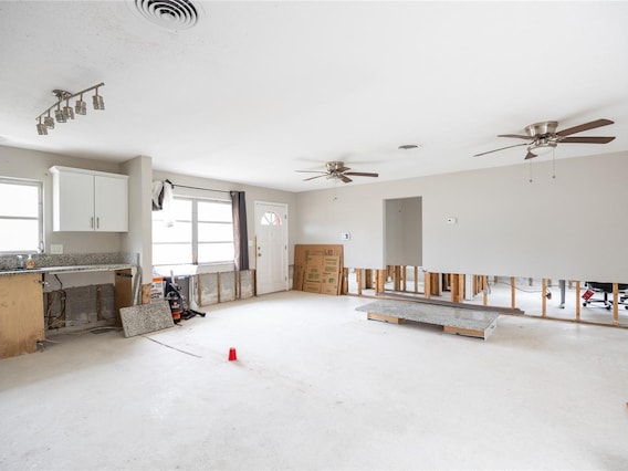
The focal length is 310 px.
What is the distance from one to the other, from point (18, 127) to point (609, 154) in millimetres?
7759

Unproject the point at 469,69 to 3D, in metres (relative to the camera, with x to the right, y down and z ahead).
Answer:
(1.15, -1.22, 2.27)

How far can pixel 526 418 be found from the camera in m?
2.32

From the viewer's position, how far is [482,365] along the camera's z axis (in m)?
3.29

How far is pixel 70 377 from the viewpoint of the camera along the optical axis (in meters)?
3.07

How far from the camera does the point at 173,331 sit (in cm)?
459

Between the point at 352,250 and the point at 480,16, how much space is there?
5.80 meters

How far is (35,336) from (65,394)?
63.2 inches

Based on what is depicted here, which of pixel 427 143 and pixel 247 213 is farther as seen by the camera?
pixel 247 213

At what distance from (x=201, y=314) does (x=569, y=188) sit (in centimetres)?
640

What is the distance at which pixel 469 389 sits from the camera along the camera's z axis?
277 cm

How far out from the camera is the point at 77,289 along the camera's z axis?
4691mm

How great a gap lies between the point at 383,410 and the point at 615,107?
3.53 m

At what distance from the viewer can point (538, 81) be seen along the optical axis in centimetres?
243

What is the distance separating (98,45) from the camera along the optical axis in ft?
6.55

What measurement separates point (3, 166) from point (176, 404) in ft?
13.2

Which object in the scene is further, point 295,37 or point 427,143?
point 427,143

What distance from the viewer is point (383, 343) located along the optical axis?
4.01 m

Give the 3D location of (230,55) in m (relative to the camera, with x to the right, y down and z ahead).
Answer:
(-0.56, -1.21, 2.11)

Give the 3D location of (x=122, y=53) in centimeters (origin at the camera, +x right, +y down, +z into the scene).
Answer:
(-127, -121, 209)

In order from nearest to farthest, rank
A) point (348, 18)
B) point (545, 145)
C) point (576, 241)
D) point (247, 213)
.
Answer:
point (348, 18), point (545, 145), point (576, 241), point (247, 213)

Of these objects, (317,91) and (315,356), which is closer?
(317,91)

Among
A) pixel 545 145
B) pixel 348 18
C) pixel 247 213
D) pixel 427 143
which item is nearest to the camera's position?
pixel 348 18
